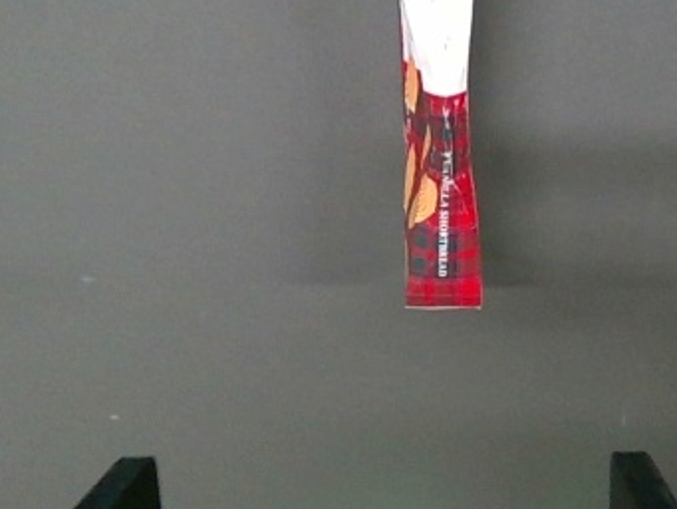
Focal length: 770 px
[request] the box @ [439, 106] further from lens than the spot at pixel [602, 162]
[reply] no
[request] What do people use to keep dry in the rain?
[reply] An umbrella or raincoat
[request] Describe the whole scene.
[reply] A slim red and white package with cookie pictures lies on a plain grey surface, running off the top edge of the view. Soft shadows fall around it. Two dark gripper tips show at the bottom corners.
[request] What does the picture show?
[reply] A red plaid shortbread package on a grey surface, seen from above with two dark gripper tips at the bottom.
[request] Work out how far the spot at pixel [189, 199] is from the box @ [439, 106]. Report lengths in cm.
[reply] 21.1
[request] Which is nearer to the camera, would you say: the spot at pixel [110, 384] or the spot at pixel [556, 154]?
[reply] spot at pixel [556, 154]
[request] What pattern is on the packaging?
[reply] It has a red and dark plaid pattern.
